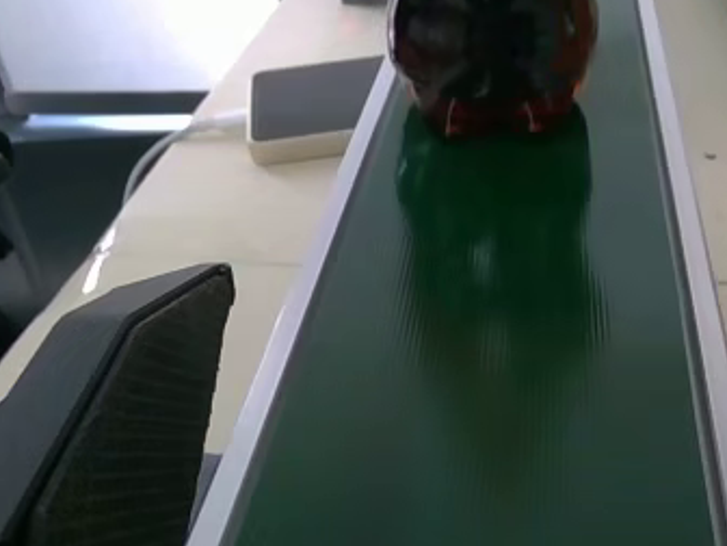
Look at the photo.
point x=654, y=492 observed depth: 14.4 cm
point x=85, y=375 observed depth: 7.1 cm
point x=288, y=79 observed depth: 44.4 cm
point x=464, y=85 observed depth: 23.7 cm
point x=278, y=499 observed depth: 15.4 cm
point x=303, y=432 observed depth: 16.5 cm
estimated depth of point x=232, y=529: 15.0 cm
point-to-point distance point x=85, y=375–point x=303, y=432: 9.7 cm
